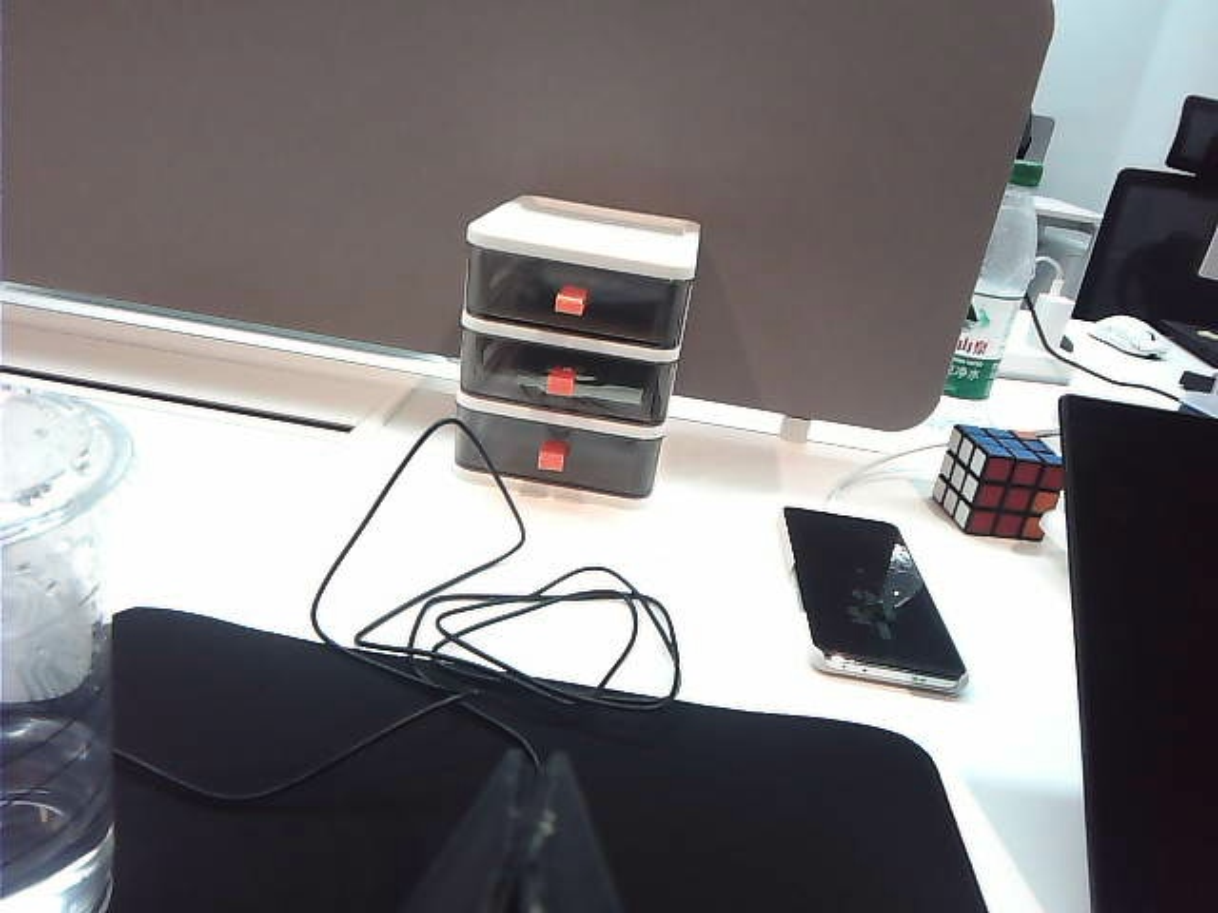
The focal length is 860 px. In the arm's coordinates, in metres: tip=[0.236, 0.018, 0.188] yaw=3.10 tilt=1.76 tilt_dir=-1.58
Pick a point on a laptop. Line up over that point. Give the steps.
Laptop: pixel (1139, 465)
Going straight down, the gripper lands: below the image
Offset right in the image ≈ 0.215 m
Offset up in the image ≈ 0.248 m
Image right, in the arm's axes = (cos(yaw), sin(yaw)) = (cos(3.10), sin(3.10)) = (-0.999, 0.042)
Image up, in the arm's axes = (-sin(yaw), cos(yaw)) = (-0.042, -0.999)
Move = offset right · image right + offset up · image up = 0.215 · (-0.999, 0.042) + 0.248 · (-0.042, -0.999) = (-0.225, -0.239) m
Target = tip + move = (0.236, 0.018) + (-0.225, -0.239) = (0.011, -0.221) m
Length of the move = √((-0.225)² + (-0.239)²) = 0.328 m
Lined up to begin with (within 0.02 m)? 0.328 ≥ 0.02, so no
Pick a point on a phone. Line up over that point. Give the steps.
Phone: pixel (878, 626)
Going straight down, the gripper lands: below the image
Offset right in the image ≈ 0.157 m
Offset up in the image ≈ 0.305 m
Image right, in the arm's axes = (cos(yaw), sin(yaw)) = (cos(3.10), sin(3.10)) = (-0.999, 0.042)
Image up, in the arm's axes = (-sin(yaw), cos(yaw)) = (-0.042, -0.999)
Move = offset right · image right + offset up · image up = 0.157 · (-0.999, 0.042) + 0.305 · (-0.042, -0.999) = (-0.170, -0.298) m
Target = tip + move = (0.236, 0.018) + (-0.170, -0.298) = (0.066, -0.280) m
Length of the move = √((-0.170)² + (-0.298)²) = 0.343 m
Lined up to begin with (within 0.02 m)? 0.343 ≥ 0.02, so no
